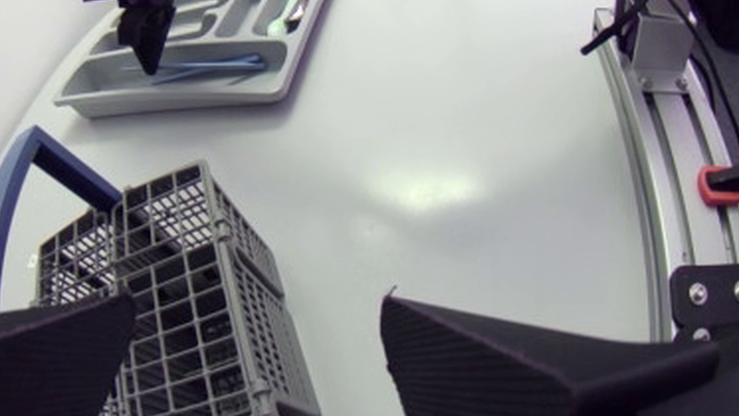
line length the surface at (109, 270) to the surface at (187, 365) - 3.2 inches
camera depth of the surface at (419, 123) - 15.9 inches
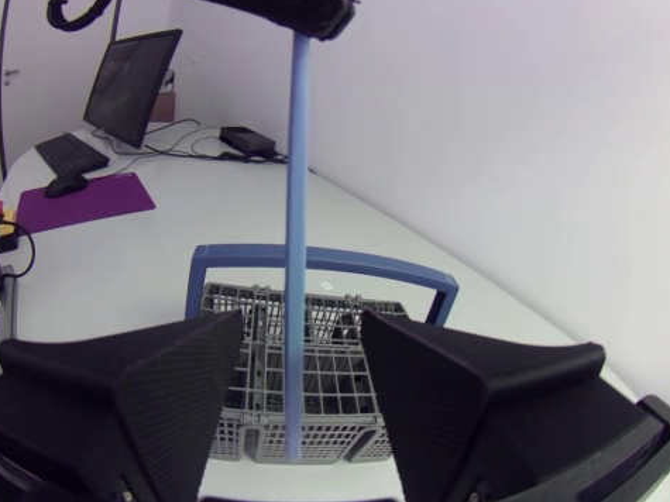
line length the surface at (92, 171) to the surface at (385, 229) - 33.5 inches
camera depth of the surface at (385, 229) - 32.2 inches
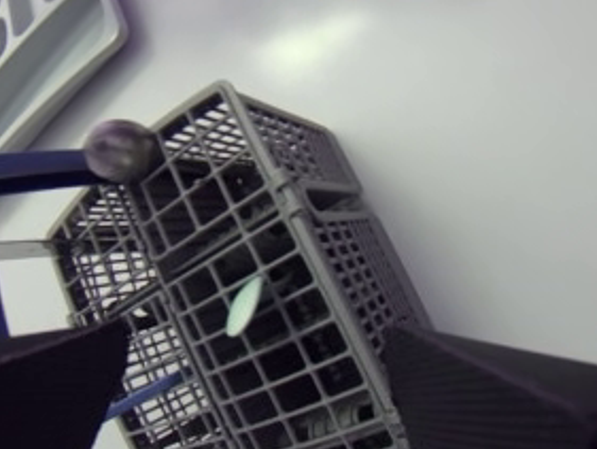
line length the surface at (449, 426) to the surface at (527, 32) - 11.3 inches
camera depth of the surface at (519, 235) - 11.2 inches
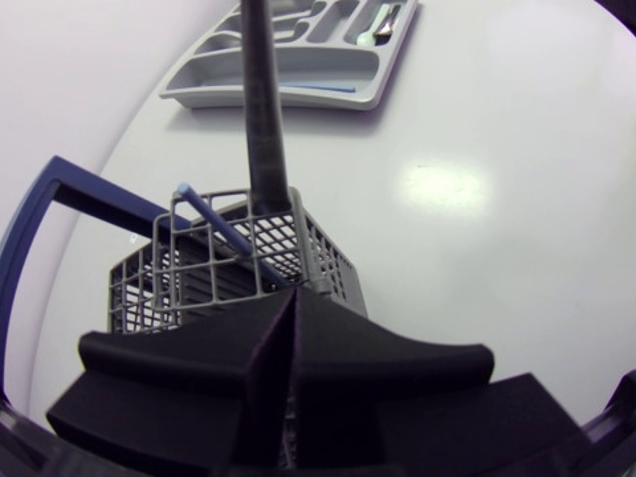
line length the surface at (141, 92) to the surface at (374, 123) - 22.8 inches
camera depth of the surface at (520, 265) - 7.5 inches
